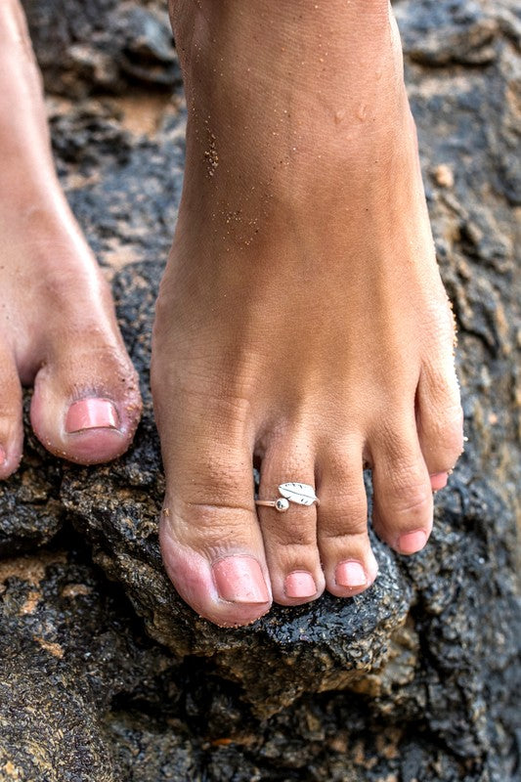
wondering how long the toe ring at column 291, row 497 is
0.7 inches

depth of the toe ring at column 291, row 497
13.3 inches

